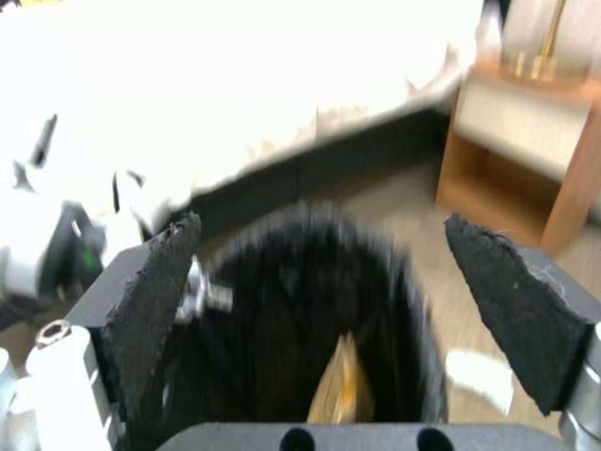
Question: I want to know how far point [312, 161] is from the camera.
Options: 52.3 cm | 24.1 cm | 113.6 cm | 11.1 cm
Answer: 113.6 cm

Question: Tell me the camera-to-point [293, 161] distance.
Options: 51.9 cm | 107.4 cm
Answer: 107.4 cm

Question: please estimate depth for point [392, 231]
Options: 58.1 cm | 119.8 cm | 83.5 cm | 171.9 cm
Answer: 119.8 cm

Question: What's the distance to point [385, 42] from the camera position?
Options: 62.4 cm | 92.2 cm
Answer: 92.2 cm

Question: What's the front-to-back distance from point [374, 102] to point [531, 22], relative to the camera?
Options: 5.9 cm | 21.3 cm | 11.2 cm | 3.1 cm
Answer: 21.3 cm

